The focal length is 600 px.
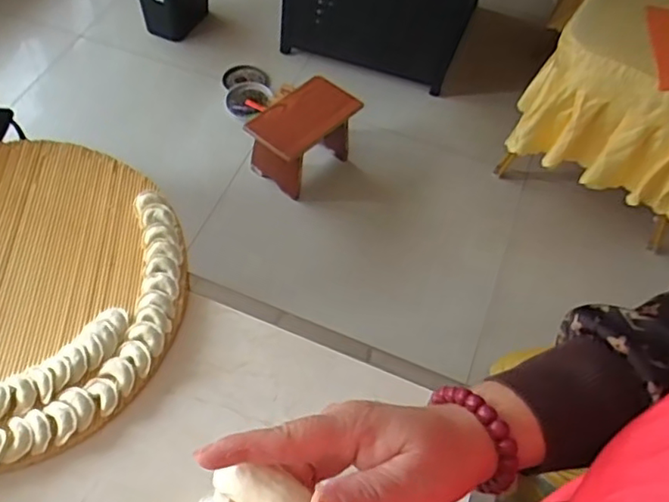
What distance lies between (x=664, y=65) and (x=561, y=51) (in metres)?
0.24

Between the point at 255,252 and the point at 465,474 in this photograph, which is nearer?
the point at 465,474

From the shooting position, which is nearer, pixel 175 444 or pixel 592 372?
pixel 592 372

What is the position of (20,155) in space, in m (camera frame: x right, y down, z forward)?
(-0.540, -0.165, 0.981)

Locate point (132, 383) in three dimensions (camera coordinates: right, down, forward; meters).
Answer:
(-0.277, 0.182, 0.786)

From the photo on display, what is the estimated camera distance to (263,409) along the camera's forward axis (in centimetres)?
83.3

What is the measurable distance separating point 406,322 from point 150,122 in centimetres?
93.9

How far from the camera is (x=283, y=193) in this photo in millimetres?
1719

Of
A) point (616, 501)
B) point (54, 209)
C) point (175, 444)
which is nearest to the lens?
point (616, 501)

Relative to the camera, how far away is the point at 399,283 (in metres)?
1.70

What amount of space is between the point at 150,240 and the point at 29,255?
195mm

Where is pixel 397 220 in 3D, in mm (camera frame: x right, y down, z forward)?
(172, -84, 1761)

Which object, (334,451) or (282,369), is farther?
(282,369)

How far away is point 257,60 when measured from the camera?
2.00m

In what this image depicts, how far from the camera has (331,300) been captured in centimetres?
165.3

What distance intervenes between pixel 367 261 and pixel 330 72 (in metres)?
0.64

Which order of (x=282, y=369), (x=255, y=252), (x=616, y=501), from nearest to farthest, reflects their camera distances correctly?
(x=616, y=501), (x=282, y=369), (x=255, y=252)

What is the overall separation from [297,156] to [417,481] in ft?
4.51

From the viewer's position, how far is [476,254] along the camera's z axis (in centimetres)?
174.9

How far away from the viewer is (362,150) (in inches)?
71.48

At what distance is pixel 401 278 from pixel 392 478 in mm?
1427

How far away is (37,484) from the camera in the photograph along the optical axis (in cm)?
69.8

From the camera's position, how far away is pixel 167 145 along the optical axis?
70.25 inches
